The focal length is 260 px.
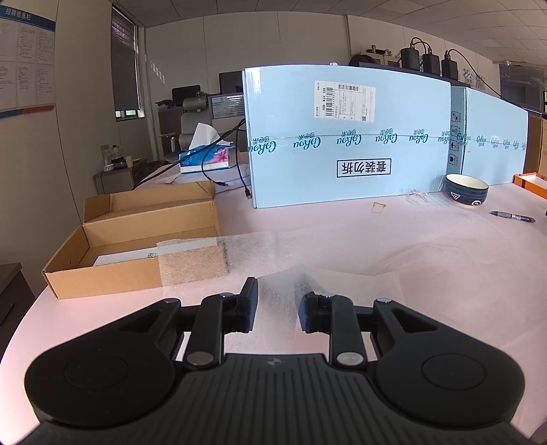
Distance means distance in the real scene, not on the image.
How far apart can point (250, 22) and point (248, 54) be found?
594 millimetres

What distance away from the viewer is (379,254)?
1.112 ft

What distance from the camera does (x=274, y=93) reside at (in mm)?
422

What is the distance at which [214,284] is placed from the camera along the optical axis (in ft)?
0.994

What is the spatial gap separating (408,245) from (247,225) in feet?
0.895

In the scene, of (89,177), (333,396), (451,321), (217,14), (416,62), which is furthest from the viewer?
(217,14)

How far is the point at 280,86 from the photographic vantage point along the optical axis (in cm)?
41.7

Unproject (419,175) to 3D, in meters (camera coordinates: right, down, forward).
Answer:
(0.339, -0.110, 0.522)

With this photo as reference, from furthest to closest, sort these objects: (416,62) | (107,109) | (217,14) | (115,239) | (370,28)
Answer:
(370,28), (217,14), (107,109), (416,62), (115,239)

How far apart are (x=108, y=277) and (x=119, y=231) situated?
0.536 feet

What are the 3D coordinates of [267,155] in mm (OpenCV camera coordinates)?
(-13, -126, 473)

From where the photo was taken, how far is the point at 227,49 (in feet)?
10.887

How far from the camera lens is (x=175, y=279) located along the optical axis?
11.82 inches

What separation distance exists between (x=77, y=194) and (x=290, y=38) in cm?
375.2

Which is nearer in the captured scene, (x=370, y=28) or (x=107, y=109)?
(x=107, y=109)

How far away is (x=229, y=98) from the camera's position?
2.422m

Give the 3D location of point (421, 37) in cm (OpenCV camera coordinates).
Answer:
(290.6, -365.2, 342.8)

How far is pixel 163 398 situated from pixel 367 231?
39.8 cm

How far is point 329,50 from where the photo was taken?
3521mm

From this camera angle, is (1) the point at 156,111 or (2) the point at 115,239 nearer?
(2) the point at 115,239

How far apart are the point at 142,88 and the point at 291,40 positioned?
8.224 feet

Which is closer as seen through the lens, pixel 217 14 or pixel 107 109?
pixel 107 109

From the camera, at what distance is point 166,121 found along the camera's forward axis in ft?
11.108
